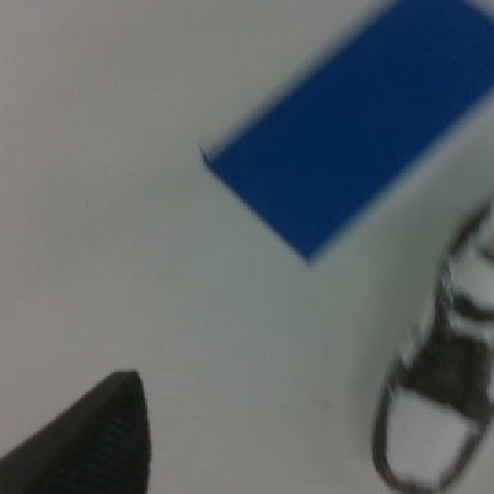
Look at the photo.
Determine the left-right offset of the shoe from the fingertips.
right 0.063m
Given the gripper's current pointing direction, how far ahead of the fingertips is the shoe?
0.147m
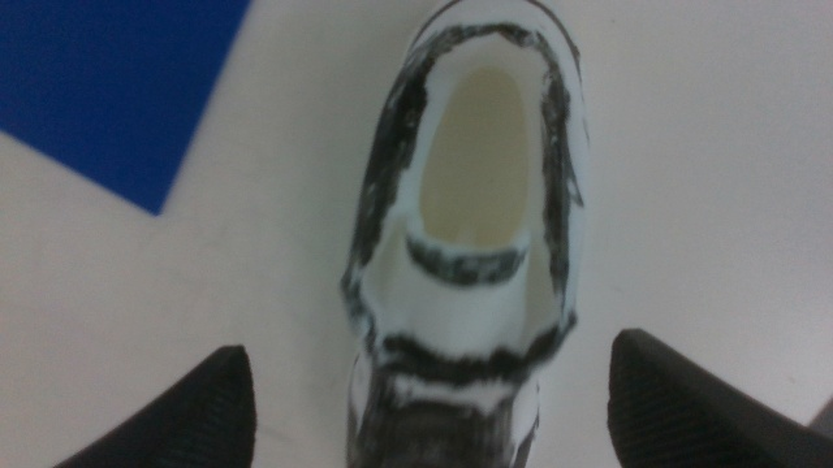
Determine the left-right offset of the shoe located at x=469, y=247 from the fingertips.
right 0.006m
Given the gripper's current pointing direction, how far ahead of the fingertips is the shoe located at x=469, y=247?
0.013m
